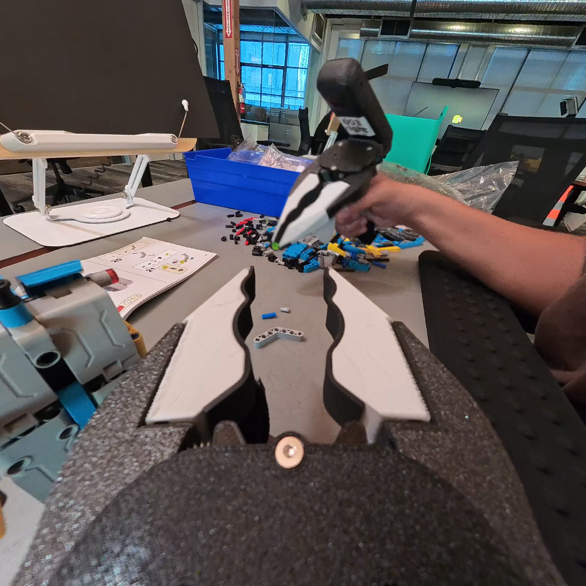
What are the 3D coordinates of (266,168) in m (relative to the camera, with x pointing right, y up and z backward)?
(-0.053, 0.249, -0.490)

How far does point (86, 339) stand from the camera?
0.103 metres

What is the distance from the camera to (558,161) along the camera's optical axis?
97.5cm

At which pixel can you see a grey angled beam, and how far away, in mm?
(278,336), 251 mm

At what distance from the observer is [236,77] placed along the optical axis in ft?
12.063

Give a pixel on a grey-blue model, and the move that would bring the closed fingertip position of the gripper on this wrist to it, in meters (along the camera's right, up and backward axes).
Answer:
(60, 342), offset (-0.091, -0.034, 0.056)

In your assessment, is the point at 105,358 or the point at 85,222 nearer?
the point at 105,358

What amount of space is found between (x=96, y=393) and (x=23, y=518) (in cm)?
8.6

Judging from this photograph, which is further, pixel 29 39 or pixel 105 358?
pixel 29 39

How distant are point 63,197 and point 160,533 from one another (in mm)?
2910

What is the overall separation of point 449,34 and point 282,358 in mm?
7419

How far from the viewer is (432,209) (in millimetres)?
325

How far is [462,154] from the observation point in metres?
2.769

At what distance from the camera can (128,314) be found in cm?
24.3

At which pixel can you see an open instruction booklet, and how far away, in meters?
(149, 266), 0.326 meters

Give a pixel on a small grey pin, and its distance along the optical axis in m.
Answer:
(284,309), 0.285 m

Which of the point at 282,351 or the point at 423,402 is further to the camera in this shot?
the point at 282,351

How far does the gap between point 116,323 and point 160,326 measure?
14.5 cm

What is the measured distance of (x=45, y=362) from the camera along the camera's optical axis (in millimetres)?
92

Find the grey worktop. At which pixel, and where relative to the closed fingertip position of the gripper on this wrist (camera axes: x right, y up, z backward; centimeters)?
(196,222), offset (-18.9, 12.5, -33.0)

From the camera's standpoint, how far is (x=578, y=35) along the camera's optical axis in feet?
13.847

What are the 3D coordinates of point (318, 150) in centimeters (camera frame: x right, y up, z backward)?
(32.8, 183.1, -316.1)
